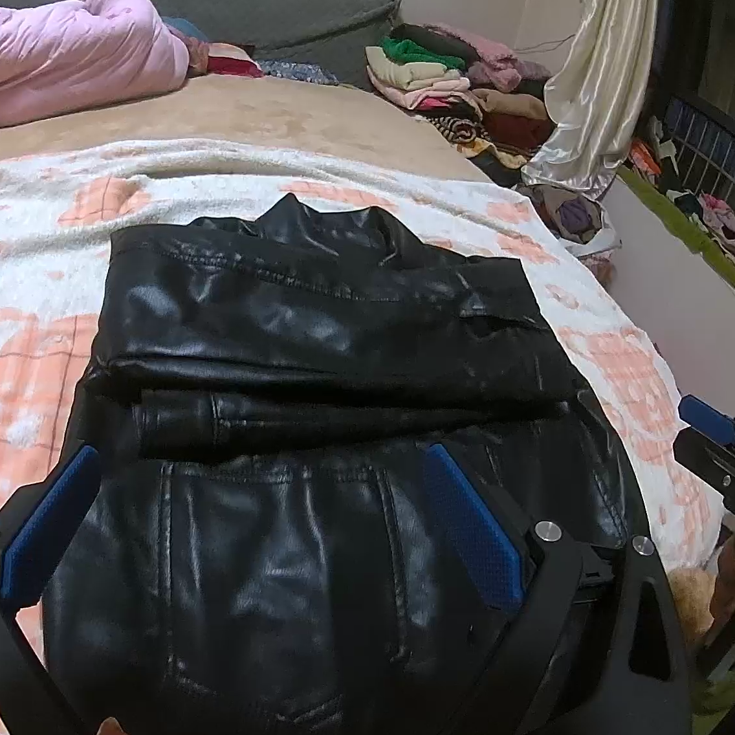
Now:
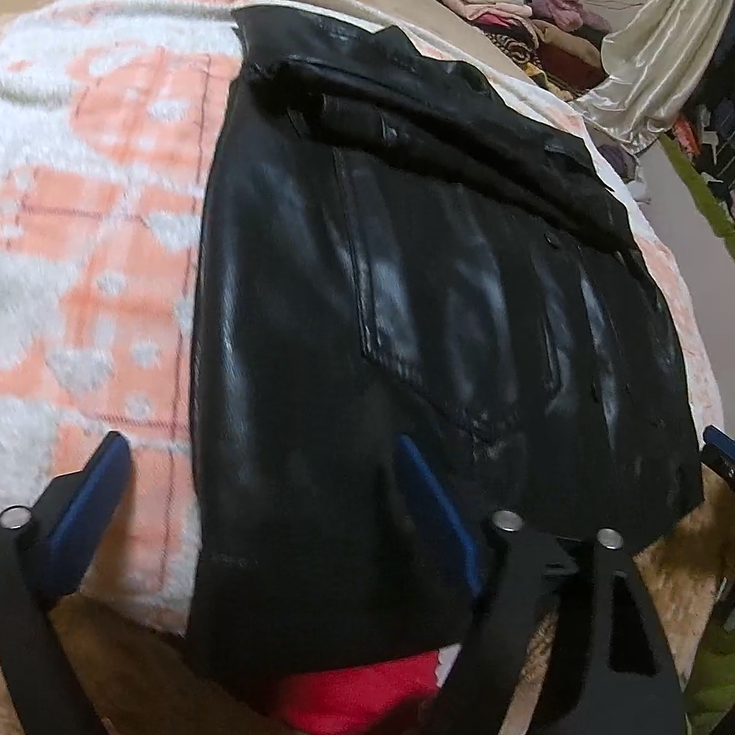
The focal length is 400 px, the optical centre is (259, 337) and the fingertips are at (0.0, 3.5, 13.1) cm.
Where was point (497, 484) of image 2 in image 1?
out of view
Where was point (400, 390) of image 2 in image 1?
[200, 704]
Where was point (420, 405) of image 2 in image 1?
[220, 710]
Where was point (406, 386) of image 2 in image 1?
[205, 700]
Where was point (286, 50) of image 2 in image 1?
[125, 335]
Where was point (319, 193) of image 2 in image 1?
[133, 534]
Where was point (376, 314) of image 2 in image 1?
[176, 653]
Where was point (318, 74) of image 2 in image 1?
[148, 370]
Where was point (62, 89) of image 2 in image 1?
out of view
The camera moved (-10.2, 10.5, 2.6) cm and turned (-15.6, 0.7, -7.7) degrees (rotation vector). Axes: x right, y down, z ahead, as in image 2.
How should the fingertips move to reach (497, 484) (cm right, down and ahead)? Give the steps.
Same point in image 1: out of view, so can't triangulate
Estimated depth ≈ 13.6 cm
Right of the camera ≈ 9.9 cm
Down from the camera ≈ 6.1 cm
From the fingertips = (right, down, depth) - fingertips = (9.9, 6.1, 13.6) - (0.0, 3.5, 13.1) = (9.9, 2.6, 0.5) cm
Would closing now pinch that exact spot? no
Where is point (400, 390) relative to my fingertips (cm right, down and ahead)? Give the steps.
Same point in image 1: (200, 704)
Lens distortion: too large to triangulate
Estimated depth ≈ 14.1 cm
Right of the camera ≈ 5.2 cm
Down from the camera ≈ 2.0 cm
From the fingertips = (right, down, depth) - fingertips = (5.2, 2.0, 14.1) - (0.0, 3.5, 13.1) = (5.2, -1.5, 1.0) cm
Would closing now pinch that exact spot? no
